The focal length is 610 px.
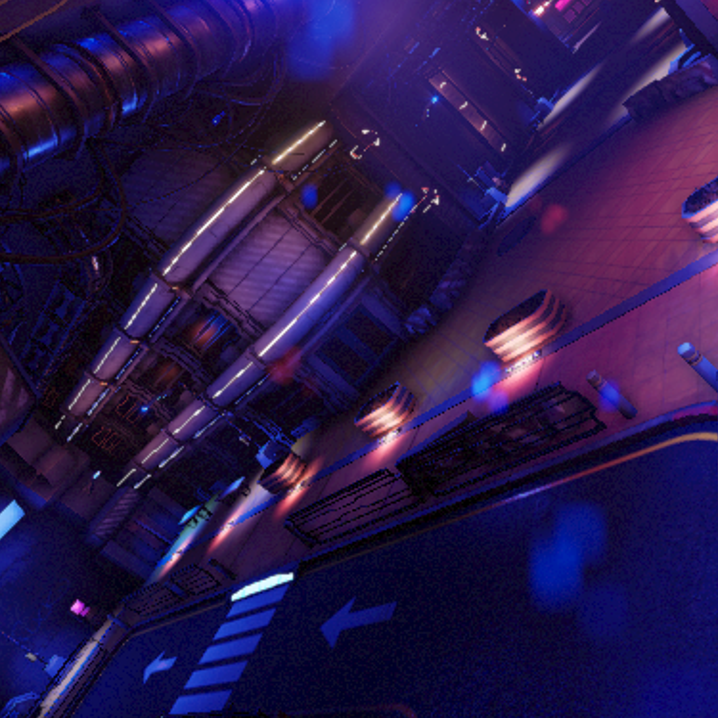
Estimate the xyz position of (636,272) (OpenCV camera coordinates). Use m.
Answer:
(6.43, -2.00, 13.31)

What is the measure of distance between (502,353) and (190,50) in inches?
411

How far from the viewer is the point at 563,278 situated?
16.6 meters

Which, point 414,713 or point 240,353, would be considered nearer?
point 414,713

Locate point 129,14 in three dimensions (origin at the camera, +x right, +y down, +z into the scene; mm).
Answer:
(-5239, -7995, 14009)

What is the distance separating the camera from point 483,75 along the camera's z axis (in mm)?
37138

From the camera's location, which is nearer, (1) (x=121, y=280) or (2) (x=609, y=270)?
(2) (x=609, y=270)

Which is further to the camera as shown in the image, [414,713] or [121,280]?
[121,280]

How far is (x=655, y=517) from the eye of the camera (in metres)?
8.58

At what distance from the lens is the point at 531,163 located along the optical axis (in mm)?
31025

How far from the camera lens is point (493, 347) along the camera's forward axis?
15.8 meters

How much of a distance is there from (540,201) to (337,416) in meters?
12.4

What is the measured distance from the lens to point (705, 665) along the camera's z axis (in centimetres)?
670

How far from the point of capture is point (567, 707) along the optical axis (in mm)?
7940

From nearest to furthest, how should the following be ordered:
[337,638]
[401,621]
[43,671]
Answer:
1. [401,621]
2. [337,638]
3. [43,671]

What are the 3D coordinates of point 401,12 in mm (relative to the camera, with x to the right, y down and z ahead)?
(1666, -13767, 22712)

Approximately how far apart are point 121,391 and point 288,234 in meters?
14.9

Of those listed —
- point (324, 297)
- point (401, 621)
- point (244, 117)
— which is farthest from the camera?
point (244, 117)

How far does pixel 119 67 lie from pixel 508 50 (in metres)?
34.9

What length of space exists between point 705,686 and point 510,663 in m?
3.19

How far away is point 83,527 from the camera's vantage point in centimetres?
3714

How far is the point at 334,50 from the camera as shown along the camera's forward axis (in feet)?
79.0

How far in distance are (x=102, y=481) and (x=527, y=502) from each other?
3103 centimetres
